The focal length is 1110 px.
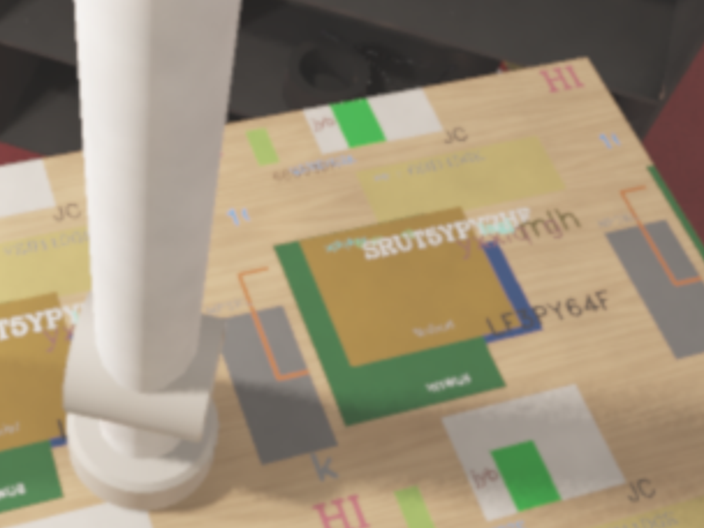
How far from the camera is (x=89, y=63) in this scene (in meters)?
0.35

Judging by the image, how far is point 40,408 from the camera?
64.8 centimetres

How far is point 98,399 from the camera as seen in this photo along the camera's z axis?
1.775 feet

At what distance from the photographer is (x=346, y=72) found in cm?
147.4

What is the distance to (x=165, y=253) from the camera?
430 mm

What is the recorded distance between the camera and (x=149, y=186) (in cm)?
38.9

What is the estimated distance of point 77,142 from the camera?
5.293 ft

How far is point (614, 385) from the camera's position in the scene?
2.416 ft
